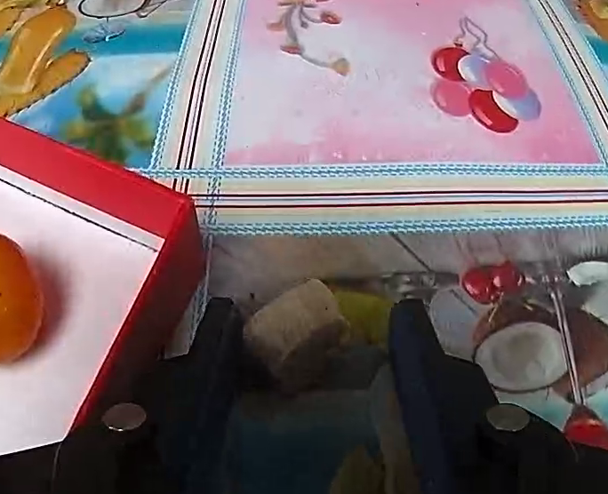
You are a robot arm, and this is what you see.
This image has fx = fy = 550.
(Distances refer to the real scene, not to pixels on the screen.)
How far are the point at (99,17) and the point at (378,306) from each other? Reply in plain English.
Roughly 177 mm in a straight line.
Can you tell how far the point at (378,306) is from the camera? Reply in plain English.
Roughly 146 mm.
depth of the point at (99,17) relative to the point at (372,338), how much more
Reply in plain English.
Just about 79 mm.
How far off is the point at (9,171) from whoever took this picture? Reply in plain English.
154 mm.
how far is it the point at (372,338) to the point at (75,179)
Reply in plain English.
About 89 mm apart.
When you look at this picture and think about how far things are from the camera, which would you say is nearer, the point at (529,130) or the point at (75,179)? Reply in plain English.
Closer: the point at (75,179)
